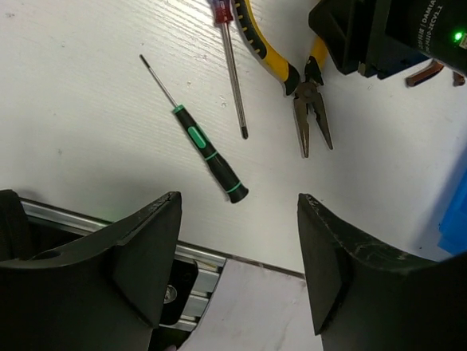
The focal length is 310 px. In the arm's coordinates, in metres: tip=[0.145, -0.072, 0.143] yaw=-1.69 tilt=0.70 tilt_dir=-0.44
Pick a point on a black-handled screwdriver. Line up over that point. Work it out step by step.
Black-handled screwdriver: at (220, 167)
Where the gripper would land: (205, 150)
Gap right in the image ~ 0.013 m
Gap up in the image ~ -0.016 m
Image right, in the arm's axes = (cos(yaw), sin(yaw)) = (cos(-1.69), sin(-1.69)) = (-0.119, -0.993)
Image up, in the arm's axes = (-sin(yaw), cos(yaw)) = (0.993, -0.119)
Move = gap right * image right + gap up * image up = 0.013 * (-0.119, -0.993) + (-0.016) * (0.993, -0.119) = (-0.017, -0.011) m
New position = tip + move = (0.145, -0.072) + (-0.017, -0.011) = (0.128, -0.083) m
Length of the move = sqrt((-0.017)**2 + (-0.011)**2) = 0.02025 m
Lined up before moving (within 0.02 m)? 0.02025 >= 0.02, so no
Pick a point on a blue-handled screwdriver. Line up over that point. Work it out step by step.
Blue-handled screwdriver: at (221, 3)
Where the gripper would land: (205, 150)
Gap right in the image ~ 0.016 m
Gap up in the image ~ 0.118 m
Image right, in the arm's axes = (cos(yaw), sin(yaw)) = (cos(-1.69), sin(-1.69)) = (-0.119, -0.993)
Image up, in the arm's axes = (-sin(yaw), cos(yaw)) = (0.993, -0.119)
Move = gap right * image right + gap up * image up = 0.016 * (-0.119, -0.993) + 0.118 * (0.993, -0.119) = (0.115, -0.030) m
New position = tip + move = (0.145, -0.072) + (0.115, -0.030) = (0.260, -0.102) m
Length of the move = sqrt(0.115**2 + (-0.030)**2) = 0.119 m
Lined up before moving (within 0.02 m)? 0.119 >= 0.02, so no
